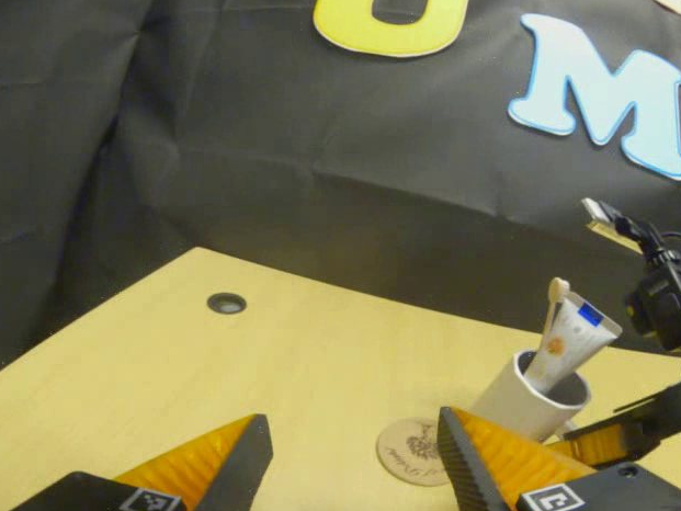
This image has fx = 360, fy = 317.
[INFO] distance the surface at (407, 9) to the surface at (167, 467): 31.5 in
[INFO] distance camera to the surface at (556, 34): 18.3 in
[INFO] camera-to-surface at (318, 167) distance: 24.6 in
[INFO] the surface at (488, 207) depth estimate: 23.0 in
[INFO] depth order the surface at (190, 302) vs the surface at (167, 467) - farther: the surface at (190, 302)
